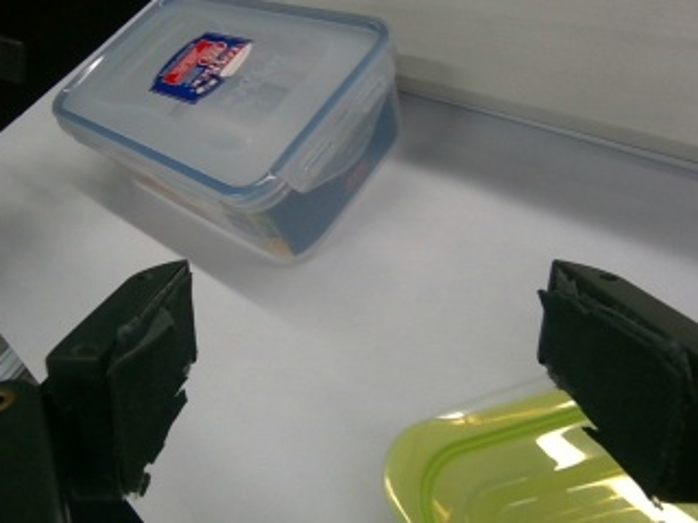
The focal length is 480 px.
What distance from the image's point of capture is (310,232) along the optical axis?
9.67 inches

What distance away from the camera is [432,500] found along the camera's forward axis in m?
0.14

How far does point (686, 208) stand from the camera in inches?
8.60

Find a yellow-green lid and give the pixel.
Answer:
(531, 467)

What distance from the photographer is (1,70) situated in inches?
10.82

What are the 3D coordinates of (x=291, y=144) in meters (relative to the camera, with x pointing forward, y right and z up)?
(0.209, -0.026, 0.052)

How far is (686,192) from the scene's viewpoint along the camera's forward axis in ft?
0.73

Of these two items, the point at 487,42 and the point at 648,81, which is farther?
the point at 487,42

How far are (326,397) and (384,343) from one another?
3.7 cm

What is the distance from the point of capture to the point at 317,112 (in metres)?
0.21

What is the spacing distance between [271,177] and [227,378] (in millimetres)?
103

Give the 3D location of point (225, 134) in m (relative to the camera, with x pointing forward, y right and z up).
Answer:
(0.222, -0.058, 0.060)

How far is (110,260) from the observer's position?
0.970ft

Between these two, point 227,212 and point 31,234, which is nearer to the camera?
point 227,212

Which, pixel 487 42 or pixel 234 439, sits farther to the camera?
pixel 487 42

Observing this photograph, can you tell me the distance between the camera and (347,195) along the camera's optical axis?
257mm

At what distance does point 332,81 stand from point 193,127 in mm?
72

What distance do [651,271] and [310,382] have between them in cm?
15.7

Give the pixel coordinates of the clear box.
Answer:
[236, 107]
